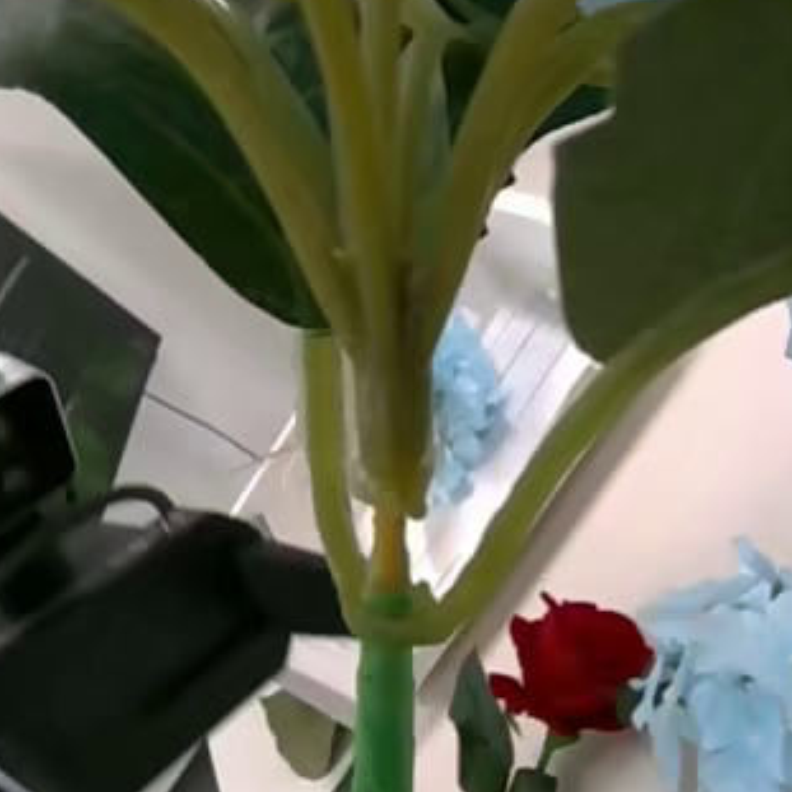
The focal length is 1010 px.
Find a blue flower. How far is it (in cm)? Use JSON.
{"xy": [767, 686], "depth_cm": 34.3}
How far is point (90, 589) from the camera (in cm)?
27.9
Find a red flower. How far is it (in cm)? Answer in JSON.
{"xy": [569, 668], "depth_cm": 51.4}
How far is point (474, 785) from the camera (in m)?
0.585
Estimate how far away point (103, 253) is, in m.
2.161
